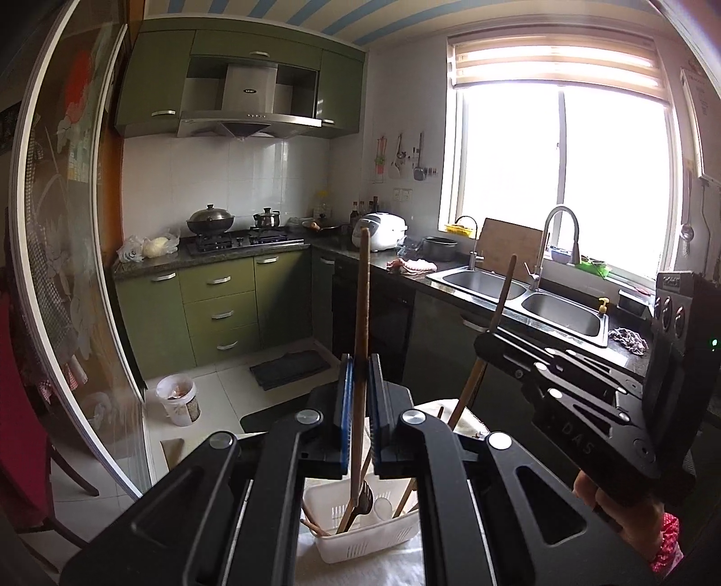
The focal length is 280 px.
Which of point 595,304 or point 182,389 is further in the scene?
point 182,389

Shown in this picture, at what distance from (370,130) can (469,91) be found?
0.84 m

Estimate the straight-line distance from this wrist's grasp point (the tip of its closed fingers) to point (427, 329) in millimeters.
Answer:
1075

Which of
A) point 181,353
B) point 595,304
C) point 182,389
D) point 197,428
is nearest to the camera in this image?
point 595,304

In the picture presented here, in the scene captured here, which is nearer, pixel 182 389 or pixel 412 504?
pixel 412 504

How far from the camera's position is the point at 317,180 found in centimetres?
226.3

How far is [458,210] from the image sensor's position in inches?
64.92

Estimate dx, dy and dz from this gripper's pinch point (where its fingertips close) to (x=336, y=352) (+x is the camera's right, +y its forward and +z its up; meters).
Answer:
(-0.145, 1.696, -0.344)

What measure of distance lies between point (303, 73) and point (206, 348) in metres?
2.05

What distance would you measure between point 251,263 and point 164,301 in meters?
0.59

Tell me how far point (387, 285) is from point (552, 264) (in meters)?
0.86

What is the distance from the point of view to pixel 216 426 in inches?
48.86

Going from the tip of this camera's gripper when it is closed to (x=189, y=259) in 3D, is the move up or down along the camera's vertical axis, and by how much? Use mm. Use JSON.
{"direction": "up", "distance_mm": 234}

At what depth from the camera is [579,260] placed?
829 mm

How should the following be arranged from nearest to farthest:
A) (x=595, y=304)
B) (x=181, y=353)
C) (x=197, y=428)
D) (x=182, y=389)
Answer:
1. (x=595, y=304)
2. (x=197, y=428)
3. (x=182, y=389)
4. (x=181, y=353)

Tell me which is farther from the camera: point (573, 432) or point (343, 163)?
point (343, 163)

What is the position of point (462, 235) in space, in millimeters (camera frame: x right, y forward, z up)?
(616, 1541, 353)

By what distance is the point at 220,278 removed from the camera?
149.8 cm

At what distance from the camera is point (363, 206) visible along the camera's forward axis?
2.04 m

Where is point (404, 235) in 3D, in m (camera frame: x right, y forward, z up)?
(0.314, 1.823, 0.404)

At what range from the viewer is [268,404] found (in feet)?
4.82

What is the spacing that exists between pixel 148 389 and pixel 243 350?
0.76 m

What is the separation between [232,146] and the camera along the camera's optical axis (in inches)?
67.78

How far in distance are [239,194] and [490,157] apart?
1.78 meters

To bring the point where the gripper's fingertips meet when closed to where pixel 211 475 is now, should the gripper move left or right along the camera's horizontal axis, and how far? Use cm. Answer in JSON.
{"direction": "left", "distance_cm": 3.6}

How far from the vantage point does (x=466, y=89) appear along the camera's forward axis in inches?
52.20

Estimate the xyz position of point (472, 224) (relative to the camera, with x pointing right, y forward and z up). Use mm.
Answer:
(709, 1589, 444)
